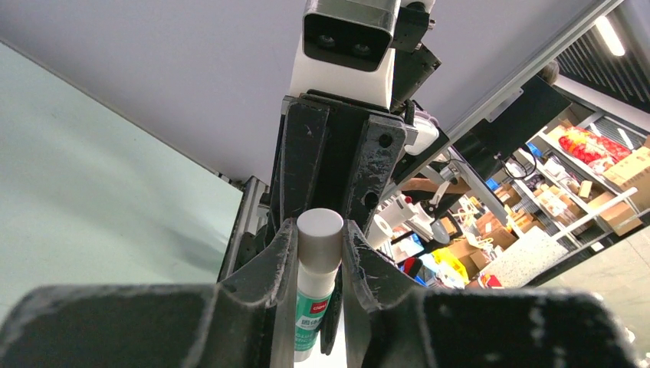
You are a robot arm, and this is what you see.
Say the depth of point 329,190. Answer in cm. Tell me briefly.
Measured from the camera, point 329,190 is 18.8 centimetres away.
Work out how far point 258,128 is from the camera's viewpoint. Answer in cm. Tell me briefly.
Seen from the camera, point 258,128 lies at a depth of 81.6 centimetres.
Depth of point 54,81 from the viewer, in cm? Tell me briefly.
The z-distance from the camera to point 54,81 is 63.7 centimetres.
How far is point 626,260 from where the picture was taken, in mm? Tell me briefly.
Point 626,260 is at a depth of 3422 millimetres.
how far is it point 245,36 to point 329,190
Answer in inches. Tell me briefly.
The actual distance between point 245,36 and point 329,190 is close to 24.7 inches.
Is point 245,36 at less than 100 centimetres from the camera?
Yes
